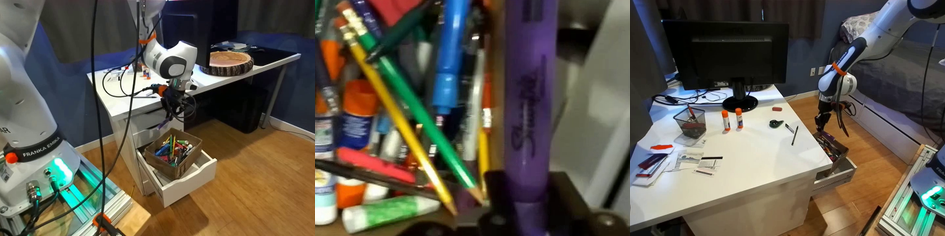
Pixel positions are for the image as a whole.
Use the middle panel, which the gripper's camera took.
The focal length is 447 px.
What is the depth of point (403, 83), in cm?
30.8
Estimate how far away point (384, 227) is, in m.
0.353
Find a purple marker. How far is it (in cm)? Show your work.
Position in the image: (531, 66)
Edge pixels: (505, 94), (552, 96)
Apparent span = sqrt((552 - 505)^2 + (96 - 94)^2) = 47 px
Real span: about 1.6 cm
Distance = focal length * real span / apparent span = 447 * 1.6 / 47 = 15.2 cm
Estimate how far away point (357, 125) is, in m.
0.319
